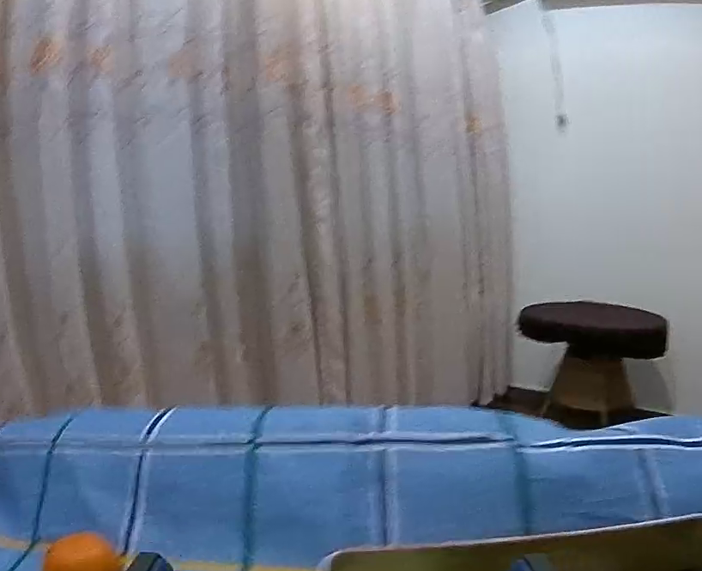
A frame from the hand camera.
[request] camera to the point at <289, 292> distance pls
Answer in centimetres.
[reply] 135.4 cm.
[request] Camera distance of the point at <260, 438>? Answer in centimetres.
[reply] 30.7 cm.
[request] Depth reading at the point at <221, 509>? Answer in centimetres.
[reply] 27.7 cm.
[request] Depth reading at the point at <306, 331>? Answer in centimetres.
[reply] 137.2 cm.
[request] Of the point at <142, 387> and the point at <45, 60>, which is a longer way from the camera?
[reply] The point at <142, 387>.
